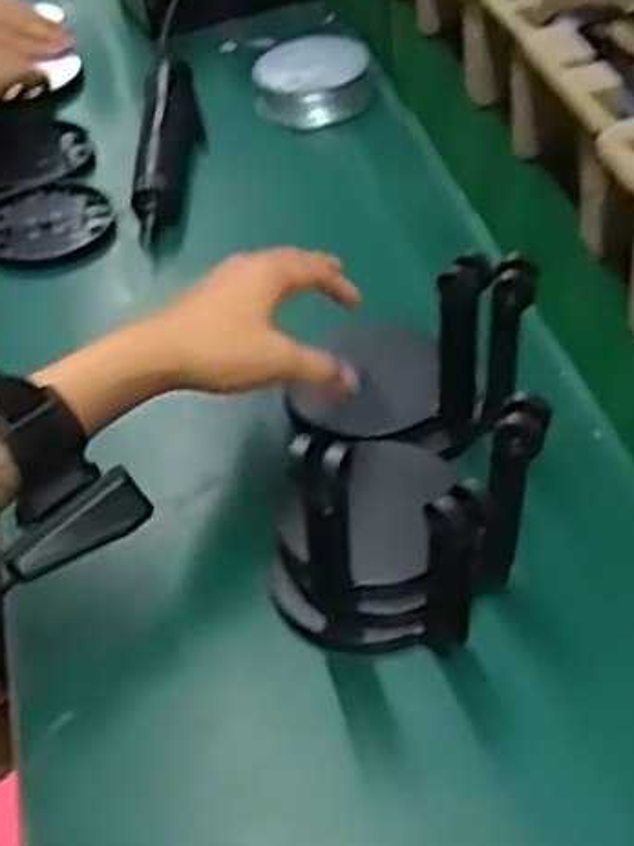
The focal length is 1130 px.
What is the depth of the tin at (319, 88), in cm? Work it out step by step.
Opposite edges: (252, 82), (372, 82)
True size: about 9.8 cm
Size in pixels = 372 - 252 = 120 px
Depth = focal length * true size / size in pixels = 1130 * 9.8 / 120 = 92.3 cm
